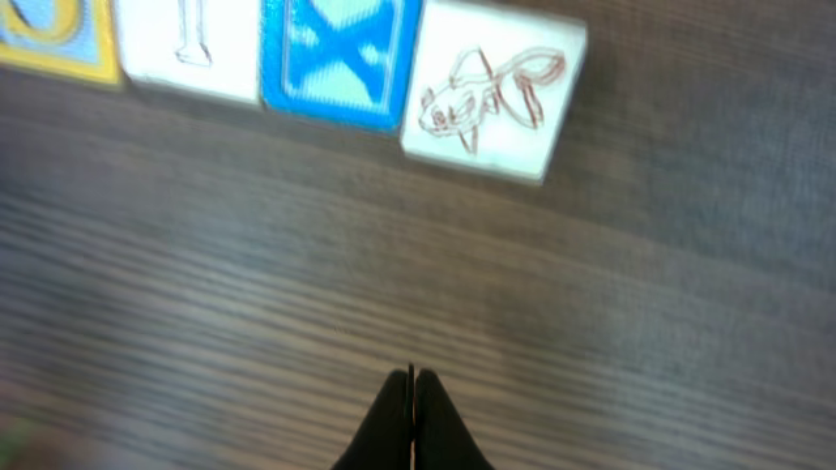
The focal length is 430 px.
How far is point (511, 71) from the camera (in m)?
0.079
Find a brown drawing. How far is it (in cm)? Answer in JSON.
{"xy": [468, 97], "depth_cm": 8.2}
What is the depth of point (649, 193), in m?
0.115
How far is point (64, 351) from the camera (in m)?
0.164
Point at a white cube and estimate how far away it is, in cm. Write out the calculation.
Pixel: (498, 54)
Opposite edges: (413, 72), (569, 103)
Span in the image = sqrt((569 - 413)**2 + (103 - 72)**2) = 159 px
Actual span ~ 3.0 cm
Distance = focal length * actual span / span in the image = 430 * 3.0 / 159 = 8.1 cm
